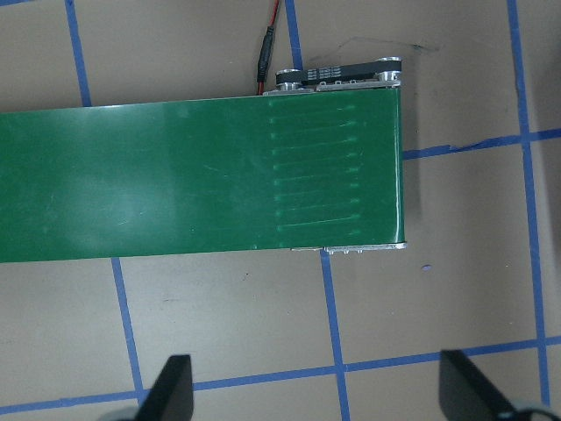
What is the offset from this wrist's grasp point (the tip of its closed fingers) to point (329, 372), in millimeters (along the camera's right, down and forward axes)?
(42, 139, 331)

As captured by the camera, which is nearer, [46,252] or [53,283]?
[46,252]

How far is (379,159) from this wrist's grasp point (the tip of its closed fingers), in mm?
272

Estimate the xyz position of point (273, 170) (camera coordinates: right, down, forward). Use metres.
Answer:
(-0.012, -0.037, 0.402)

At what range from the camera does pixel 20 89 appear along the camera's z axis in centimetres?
46.4

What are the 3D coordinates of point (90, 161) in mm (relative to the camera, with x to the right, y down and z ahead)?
(-196, -46, 407)

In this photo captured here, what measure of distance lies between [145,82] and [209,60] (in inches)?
3.03

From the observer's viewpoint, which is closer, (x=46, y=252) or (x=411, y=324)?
(x=46, y=252)

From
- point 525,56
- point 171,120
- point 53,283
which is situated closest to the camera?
point 171,120

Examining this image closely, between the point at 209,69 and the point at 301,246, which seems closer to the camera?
the point at 301,246

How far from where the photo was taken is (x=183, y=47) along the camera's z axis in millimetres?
455

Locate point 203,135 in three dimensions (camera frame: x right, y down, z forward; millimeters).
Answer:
(-81, -72, 401)

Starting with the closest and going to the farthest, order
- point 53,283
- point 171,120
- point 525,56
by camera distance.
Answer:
point 171,120, point 525,56, point 53,283

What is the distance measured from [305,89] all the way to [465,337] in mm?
344

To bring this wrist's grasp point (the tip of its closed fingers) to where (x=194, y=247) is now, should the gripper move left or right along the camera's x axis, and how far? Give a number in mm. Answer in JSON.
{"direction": "left", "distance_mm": 104}

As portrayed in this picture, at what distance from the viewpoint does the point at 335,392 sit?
494mm

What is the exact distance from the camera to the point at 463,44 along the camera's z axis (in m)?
0.447

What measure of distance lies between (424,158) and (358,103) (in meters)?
0.122

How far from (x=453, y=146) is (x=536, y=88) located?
0.110 metres

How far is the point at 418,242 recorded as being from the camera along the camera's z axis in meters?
0.471

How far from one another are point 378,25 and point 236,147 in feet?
0.696

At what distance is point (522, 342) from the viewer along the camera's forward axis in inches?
18.95

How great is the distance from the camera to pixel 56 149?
0.406 m

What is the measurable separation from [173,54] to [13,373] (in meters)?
0.436

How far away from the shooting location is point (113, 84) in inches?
18.14

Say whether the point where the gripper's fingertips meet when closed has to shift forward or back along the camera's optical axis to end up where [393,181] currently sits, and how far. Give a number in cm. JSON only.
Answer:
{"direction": "forward", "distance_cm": 23.7}

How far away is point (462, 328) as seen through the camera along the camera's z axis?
48.1cm
